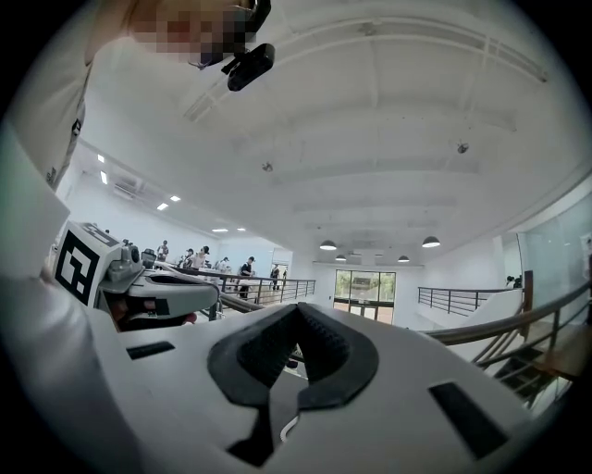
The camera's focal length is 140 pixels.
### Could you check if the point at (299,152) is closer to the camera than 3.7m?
Yes.

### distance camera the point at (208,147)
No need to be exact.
Roughly 2.3m.

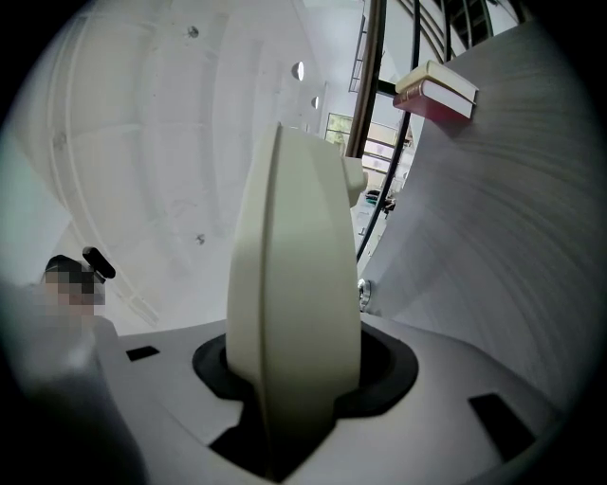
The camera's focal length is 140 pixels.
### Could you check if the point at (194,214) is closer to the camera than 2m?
No.

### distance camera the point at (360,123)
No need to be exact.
Roughly 0.5m.

